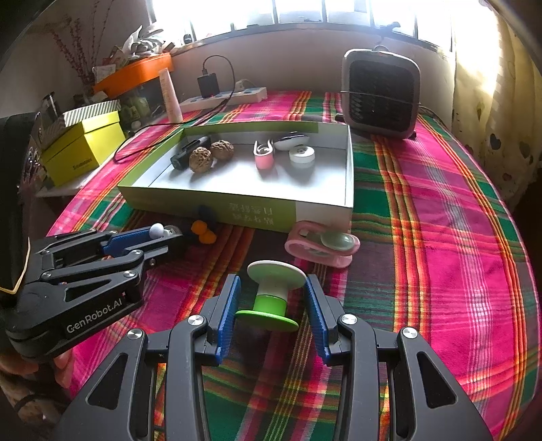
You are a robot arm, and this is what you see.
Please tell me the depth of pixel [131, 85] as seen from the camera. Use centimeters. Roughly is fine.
Roughly 40 centimeters.
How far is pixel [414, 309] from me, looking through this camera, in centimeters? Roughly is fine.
About 11 centimeters.
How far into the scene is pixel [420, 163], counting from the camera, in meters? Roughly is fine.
Approximately 0.21 meters.
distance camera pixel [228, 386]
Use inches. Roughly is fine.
Maybe 4 inches.
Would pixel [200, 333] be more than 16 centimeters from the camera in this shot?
no
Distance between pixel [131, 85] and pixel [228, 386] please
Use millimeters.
Somewhere around 703 millimeters.
